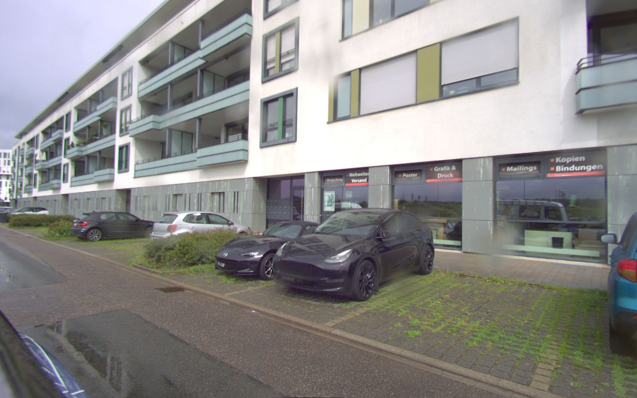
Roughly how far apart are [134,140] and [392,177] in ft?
86.0

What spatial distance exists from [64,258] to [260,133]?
35.2 feet

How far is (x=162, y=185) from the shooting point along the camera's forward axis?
2602 cm

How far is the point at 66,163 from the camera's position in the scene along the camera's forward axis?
151 feet

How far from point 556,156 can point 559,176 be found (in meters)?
0.60

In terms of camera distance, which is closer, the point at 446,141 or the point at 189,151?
the point at 446,141

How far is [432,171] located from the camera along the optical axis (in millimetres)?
11998

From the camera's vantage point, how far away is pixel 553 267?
9515 mm

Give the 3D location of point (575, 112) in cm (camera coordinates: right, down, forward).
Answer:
(722, -228, 914)

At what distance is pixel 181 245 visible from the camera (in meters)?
8.68

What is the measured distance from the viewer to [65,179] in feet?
150

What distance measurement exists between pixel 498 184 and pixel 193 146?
2361cm

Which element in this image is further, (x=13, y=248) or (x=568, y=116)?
(x=13, y=248)

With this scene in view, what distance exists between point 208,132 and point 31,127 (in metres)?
65.4

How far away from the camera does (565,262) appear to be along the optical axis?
8.76m

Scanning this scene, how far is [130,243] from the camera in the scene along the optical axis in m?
14.6

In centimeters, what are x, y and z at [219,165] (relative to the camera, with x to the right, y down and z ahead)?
(-588, -200, 2072)

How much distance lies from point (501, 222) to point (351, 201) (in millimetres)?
6165

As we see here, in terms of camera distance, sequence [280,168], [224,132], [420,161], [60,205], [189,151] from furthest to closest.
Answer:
[60,205] → [189,151] → [224,132] → [280,168] → [420,161]

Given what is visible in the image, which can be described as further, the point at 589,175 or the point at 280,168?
the point at 280,168

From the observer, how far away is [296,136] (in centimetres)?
1622

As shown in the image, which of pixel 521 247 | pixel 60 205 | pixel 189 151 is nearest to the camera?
pixel 521 247

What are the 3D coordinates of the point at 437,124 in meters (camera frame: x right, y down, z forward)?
(4.35, -2.50, 11.66)
